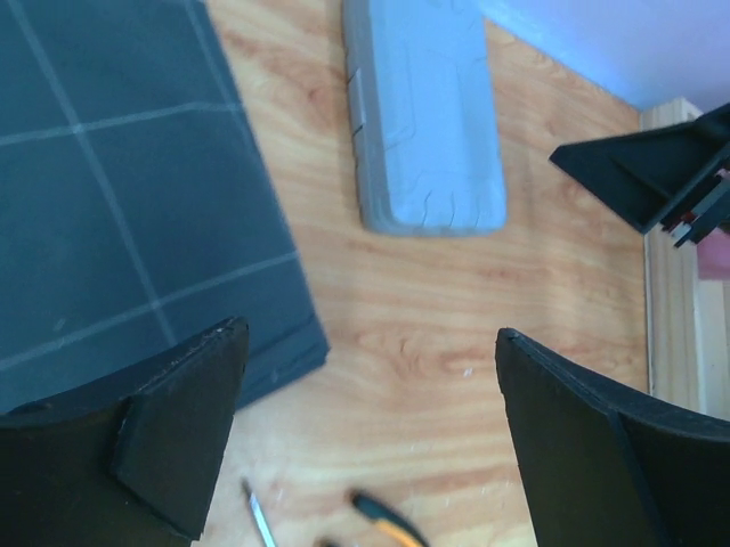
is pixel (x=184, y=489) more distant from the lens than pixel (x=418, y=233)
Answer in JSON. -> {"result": false}
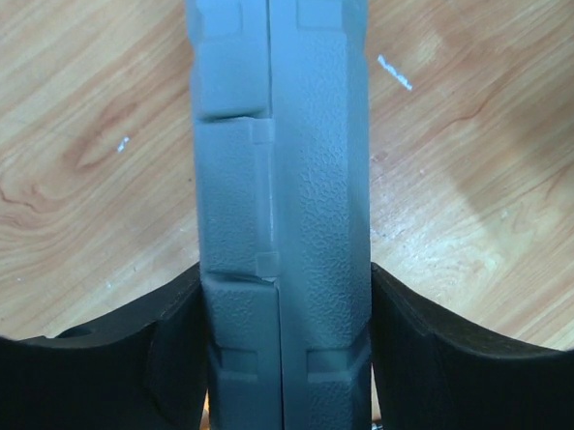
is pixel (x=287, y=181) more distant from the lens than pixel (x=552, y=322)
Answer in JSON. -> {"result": false}
